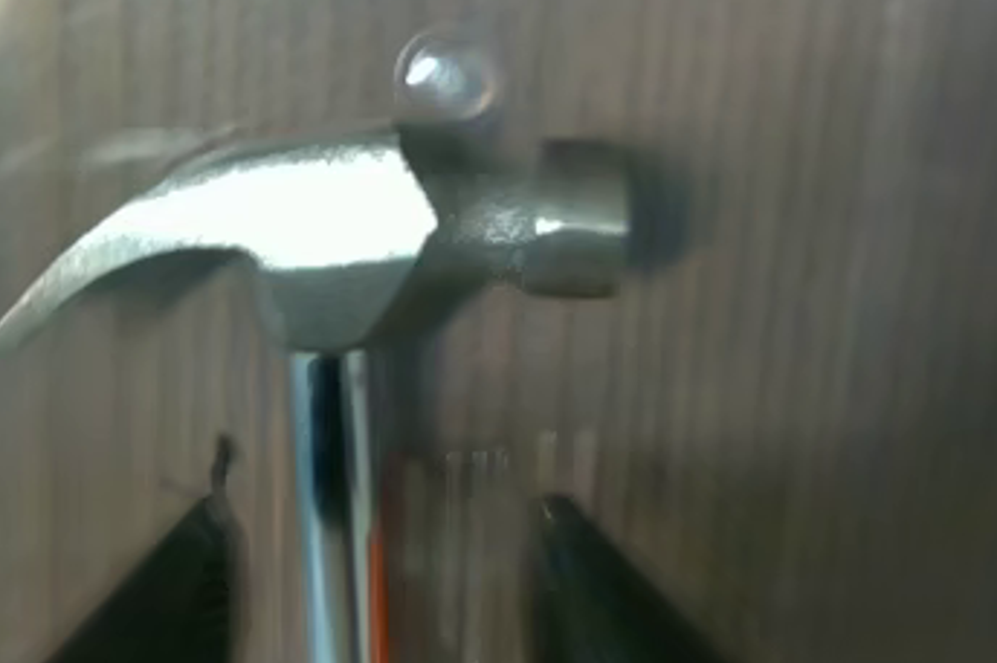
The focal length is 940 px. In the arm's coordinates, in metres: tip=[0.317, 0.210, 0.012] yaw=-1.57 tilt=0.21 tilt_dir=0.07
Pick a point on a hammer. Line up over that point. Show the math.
Hammer: pixel (384, 215)
Where the gripper would land: (381, 477)
Offset right in the image ≈ 0.000 m
Offset up in the image ≈ 0.035 m
Image right, in the arm's axes = (cos(yaw), sin(yaw)) = (cos(-1.57), sin(-1.57)) = (0.001, -1.000)
Image up, in the arm's axes = (-sin(yaw), cos(yaw)) = (1.000, 0.001)
Move = offset right × image right + offset up × image up = 0.000 × (0.001, -1.000) + 0.035 × (1.000, 0.001) = (0.035, 0.000) m
New position = tip + move = (0.317, 0.210) + (0.035, 0.000) = (0.352, 0.210) m
Length of the move = √(0.035² + 0.000²) = 0.035 m
Lined up before moving (within 0.02 m)? 0.035 ≥ 0.02, so no
